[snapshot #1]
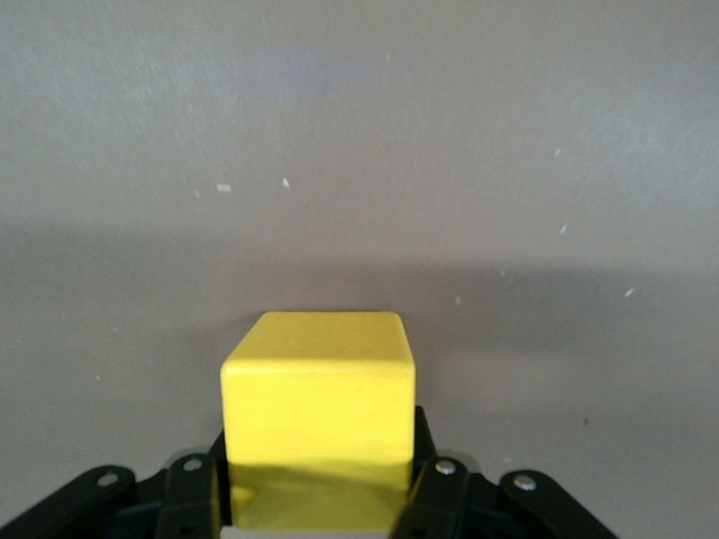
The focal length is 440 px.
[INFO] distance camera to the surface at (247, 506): 4.7 inches.
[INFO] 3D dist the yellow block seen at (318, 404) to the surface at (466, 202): 3.4 inches.
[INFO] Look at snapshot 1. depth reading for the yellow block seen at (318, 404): 4.5 inches.
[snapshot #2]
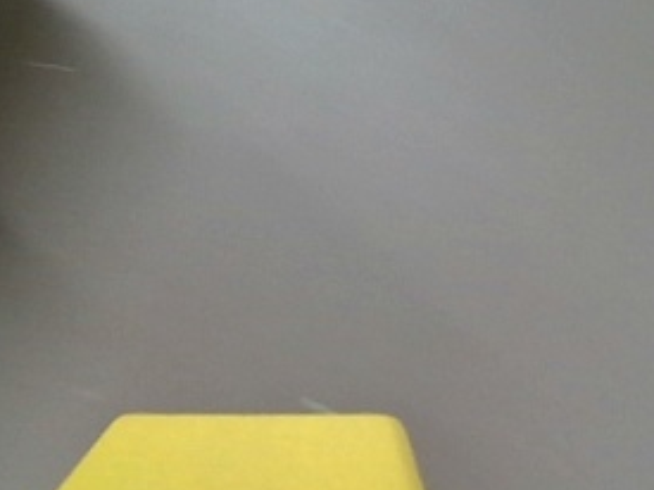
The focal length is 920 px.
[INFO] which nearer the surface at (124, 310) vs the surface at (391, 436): The surface at (391, 436).
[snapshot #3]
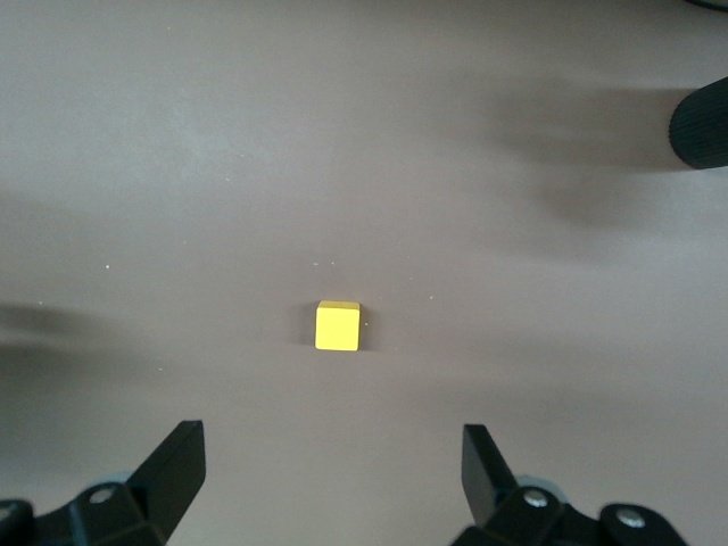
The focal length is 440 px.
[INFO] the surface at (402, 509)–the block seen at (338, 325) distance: 11.1 inches.
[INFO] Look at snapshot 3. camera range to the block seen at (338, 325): 20.2 inches.
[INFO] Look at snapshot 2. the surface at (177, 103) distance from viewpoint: 16.1 inches.
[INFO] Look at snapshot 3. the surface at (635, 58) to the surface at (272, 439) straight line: 26.0 inches.
